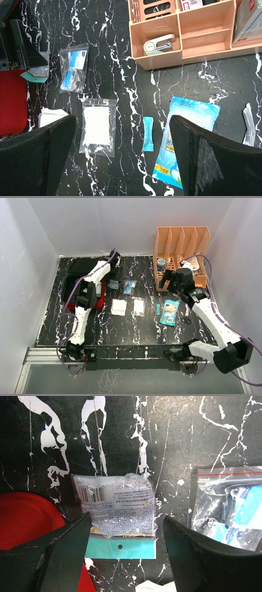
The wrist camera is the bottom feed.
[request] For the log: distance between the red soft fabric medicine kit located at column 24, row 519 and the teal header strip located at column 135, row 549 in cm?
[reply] 10.9 cm
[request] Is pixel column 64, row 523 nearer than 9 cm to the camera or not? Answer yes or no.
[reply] No
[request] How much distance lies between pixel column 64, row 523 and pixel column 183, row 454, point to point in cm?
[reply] 13.8 cm
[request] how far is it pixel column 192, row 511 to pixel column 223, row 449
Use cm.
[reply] 6.6 cm
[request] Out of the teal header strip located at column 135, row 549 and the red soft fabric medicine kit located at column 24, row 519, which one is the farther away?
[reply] The teal header strip
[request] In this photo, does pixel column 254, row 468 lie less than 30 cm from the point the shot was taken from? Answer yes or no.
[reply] Yes
